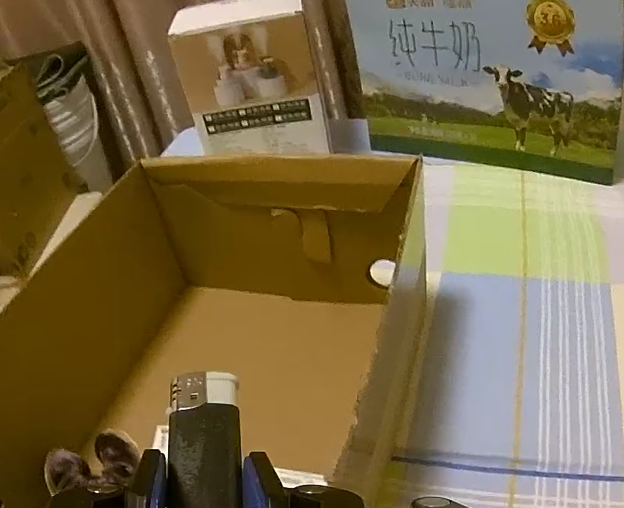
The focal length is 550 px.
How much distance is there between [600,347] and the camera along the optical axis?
0.369 meters

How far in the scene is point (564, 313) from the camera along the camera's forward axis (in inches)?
15.75

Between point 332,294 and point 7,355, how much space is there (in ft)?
0.801

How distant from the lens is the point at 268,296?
45.7cm

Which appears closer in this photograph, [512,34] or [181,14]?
[512,34]

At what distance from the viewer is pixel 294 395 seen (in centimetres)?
37.4

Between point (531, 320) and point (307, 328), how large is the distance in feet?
0.567

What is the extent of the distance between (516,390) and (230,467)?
27.9cm

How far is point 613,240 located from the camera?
1.491 ft

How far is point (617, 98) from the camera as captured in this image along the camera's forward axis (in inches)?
18.12

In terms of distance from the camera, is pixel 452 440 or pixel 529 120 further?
pixel 529 120

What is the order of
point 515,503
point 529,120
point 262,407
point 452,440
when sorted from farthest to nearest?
1. point 529,120
2. point 262,407
3. point 452,440
4. point 515,503

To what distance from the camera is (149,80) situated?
5.091ft

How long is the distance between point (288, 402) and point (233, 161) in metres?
0.171

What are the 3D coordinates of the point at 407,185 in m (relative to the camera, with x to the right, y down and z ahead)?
(0.062, -0.045, 0.354)

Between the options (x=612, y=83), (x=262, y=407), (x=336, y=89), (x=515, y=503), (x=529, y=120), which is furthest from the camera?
(x=336, y=89)

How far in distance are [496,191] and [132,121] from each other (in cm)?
131.6

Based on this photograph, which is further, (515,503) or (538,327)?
(538,327)

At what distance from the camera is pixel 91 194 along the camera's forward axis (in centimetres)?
139.7

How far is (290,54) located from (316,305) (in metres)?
0.246

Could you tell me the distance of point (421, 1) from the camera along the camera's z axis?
491mm

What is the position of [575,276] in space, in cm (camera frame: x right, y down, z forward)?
(22.1, 1.2, 42.8)

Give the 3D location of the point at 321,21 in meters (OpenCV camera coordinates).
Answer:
(0.045, -0.595, 1.352)
